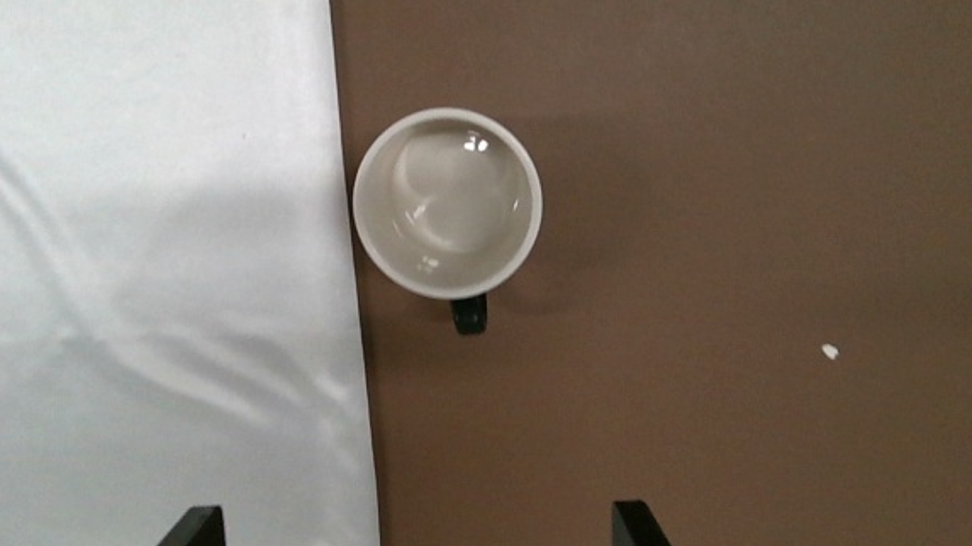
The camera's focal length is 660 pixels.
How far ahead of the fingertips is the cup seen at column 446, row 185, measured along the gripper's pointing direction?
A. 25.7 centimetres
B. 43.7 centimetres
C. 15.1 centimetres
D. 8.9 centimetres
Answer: A
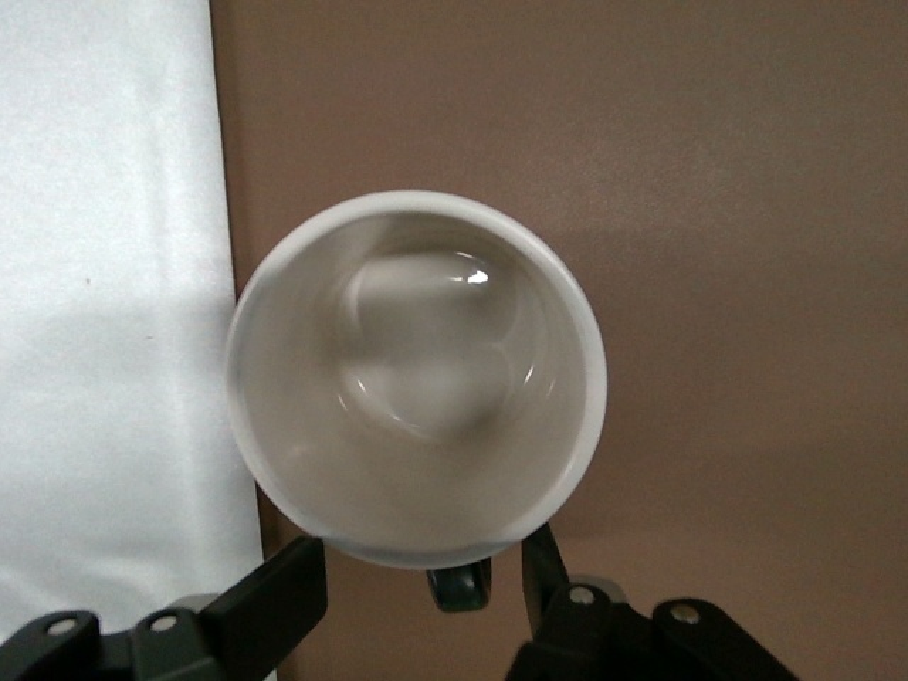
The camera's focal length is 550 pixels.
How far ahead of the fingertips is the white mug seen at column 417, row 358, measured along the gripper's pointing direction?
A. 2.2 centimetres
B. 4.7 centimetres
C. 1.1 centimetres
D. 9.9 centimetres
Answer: B
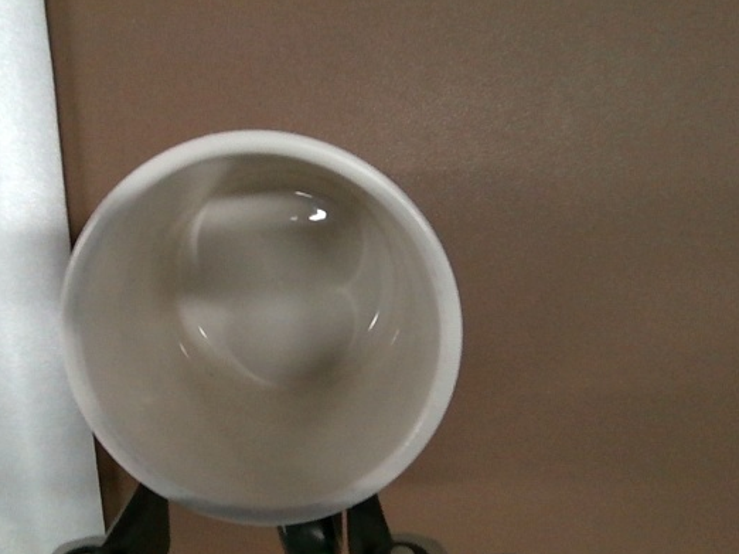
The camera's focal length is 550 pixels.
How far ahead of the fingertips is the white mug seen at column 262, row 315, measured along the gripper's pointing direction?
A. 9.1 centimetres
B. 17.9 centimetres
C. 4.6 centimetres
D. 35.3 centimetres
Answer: C
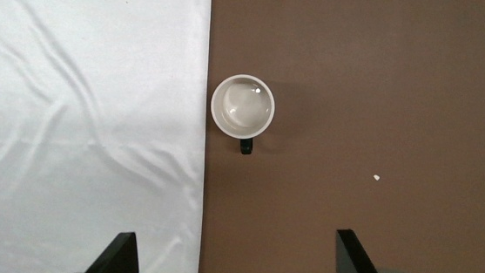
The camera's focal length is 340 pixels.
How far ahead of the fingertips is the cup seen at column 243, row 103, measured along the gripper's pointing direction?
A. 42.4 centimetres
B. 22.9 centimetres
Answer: A
